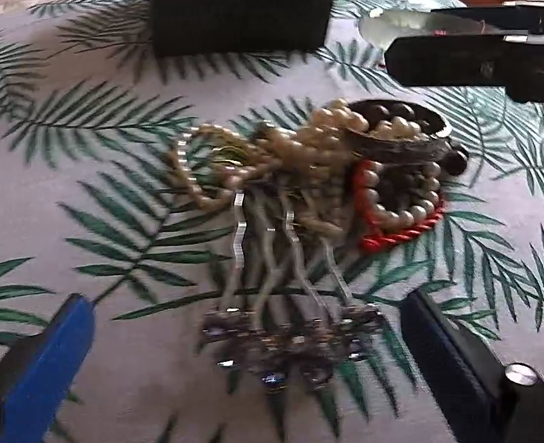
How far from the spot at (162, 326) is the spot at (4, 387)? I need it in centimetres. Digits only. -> 7.2
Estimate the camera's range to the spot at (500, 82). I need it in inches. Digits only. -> 4.0
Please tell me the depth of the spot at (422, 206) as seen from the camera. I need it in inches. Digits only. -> 6.9
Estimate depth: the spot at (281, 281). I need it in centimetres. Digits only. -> 14.9
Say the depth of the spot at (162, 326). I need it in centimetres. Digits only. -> 13.1
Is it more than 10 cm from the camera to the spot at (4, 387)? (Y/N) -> N
